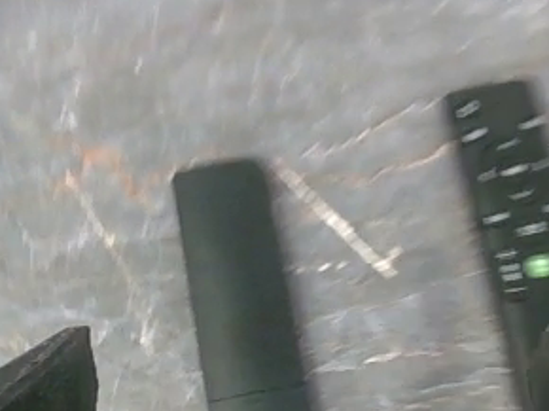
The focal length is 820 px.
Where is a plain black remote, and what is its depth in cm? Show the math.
Location: (252, 353)
Opposite edges: (198, 361), (301, 344)
Apparent size = √((301 − 198)² + (361 − 344)²) = 104 px
Physical size ≈ 4.0 cm
Depth = focal length × physical size ÷ apparent size = 820 × 4.0 ÷ 104 = 31.5 cm
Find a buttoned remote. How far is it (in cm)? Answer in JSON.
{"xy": [523, 239], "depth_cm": 32.0}
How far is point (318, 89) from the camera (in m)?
0.352
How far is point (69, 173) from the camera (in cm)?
34.6
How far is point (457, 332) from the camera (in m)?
0.325
